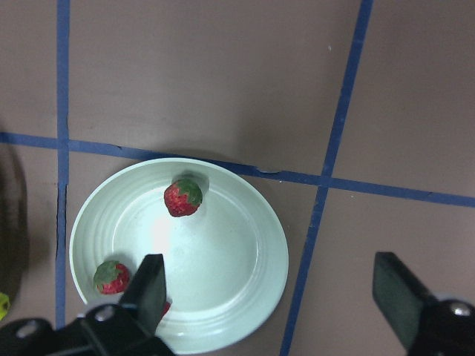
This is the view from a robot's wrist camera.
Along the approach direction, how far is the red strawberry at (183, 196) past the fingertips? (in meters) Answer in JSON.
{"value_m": 0.128}
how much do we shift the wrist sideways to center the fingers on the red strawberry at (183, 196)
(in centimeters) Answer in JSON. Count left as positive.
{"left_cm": 6.4}
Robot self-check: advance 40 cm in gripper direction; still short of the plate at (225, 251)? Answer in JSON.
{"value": false}
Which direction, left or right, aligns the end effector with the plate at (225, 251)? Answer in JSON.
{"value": "left"}
